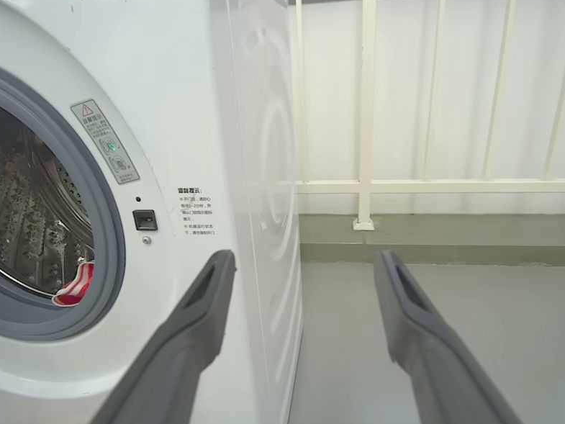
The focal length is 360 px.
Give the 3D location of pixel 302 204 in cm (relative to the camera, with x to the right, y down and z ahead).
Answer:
(8.0, -3.1, 143.5)

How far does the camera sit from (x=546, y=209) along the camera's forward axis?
1324mm

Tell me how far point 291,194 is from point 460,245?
770 mm

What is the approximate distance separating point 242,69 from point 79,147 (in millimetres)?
176

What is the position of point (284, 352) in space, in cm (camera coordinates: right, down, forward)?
(0.3, 24.8, 60.8)

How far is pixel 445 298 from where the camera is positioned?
100.1 centimetres

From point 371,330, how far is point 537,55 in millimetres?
1022

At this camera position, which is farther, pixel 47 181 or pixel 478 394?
pixel 47 181

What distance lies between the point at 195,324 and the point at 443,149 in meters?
1.339

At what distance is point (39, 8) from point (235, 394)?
425 millimetres

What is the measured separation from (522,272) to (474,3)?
2.835 feet

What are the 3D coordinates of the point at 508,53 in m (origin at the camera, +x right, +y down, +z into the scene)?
(0.692, -0.486, 1.073)

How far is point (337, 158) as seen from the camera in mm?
1310

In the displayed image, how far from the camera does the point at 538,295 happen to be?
975 mm

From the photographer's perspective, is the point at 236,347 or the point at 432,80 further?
the point at 432,80

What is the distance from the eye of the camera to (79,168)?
35.5 centimetres

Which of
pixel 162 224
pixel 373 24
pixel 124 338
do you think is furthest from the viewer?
pixel 373 24

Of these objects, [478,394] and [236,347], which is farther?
[236,347]

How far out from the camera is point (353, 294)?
41.15 inches

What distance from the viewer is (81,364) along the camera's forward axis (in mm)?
457

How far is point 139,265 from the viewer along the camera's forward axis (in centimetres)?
38.8

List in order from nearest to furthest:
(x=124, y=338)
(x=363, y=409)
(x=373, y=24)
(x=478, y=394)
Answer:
(x=478, y=394), (x=124, y=338), (x=363, y=409), (x=373, y=24)

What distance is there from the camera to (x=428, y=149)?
1223mm
